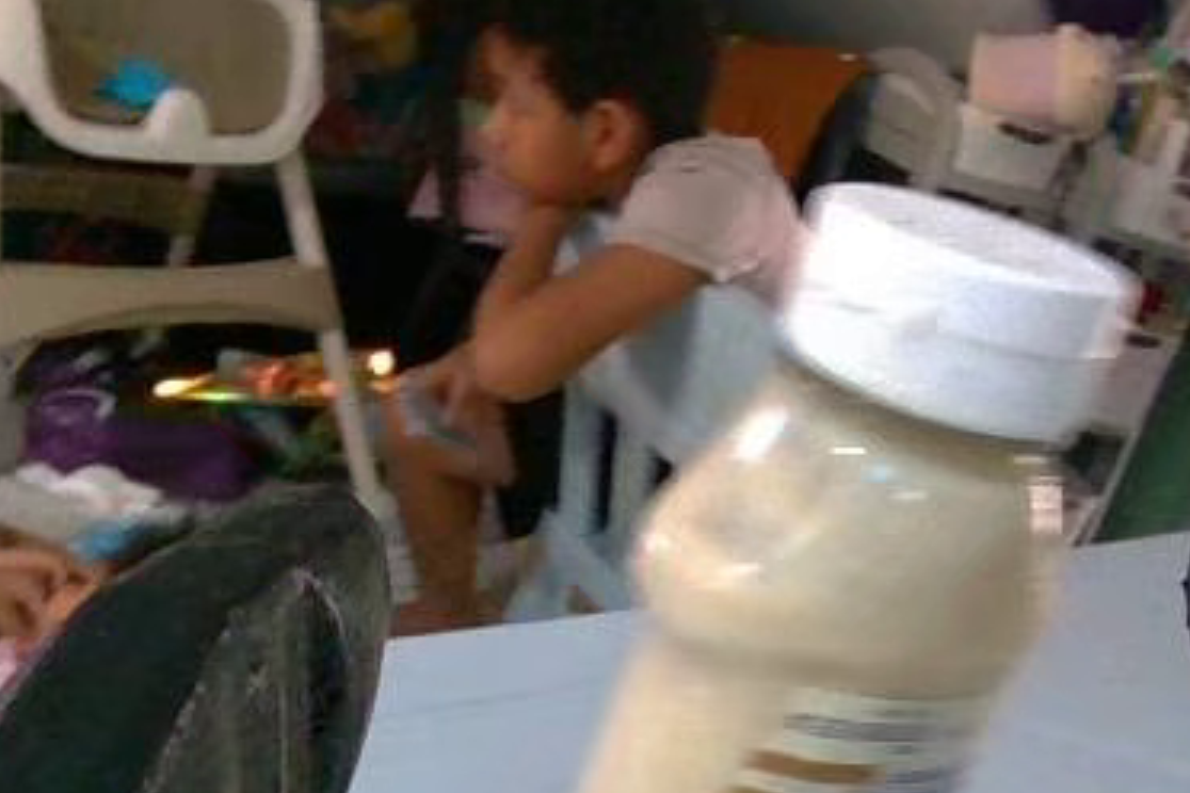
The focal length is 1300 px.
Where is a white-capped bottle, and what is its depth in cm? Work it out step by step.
Position in the image: (810, 711)
Endpoints: (639, 618), (978, 745)
Span in pixels = sqrt((978 - 639)**2 + (745 - 618)**2) = 362 px
True span ~ 4.8 cm
Depth = focal length * true span / span in pixels = 1300 * 4.8 / 362 = 17.2 cm
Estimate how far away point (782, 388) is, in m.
0.17
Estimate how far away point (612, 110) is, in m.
1.02
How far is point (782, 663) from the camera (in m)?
0.16
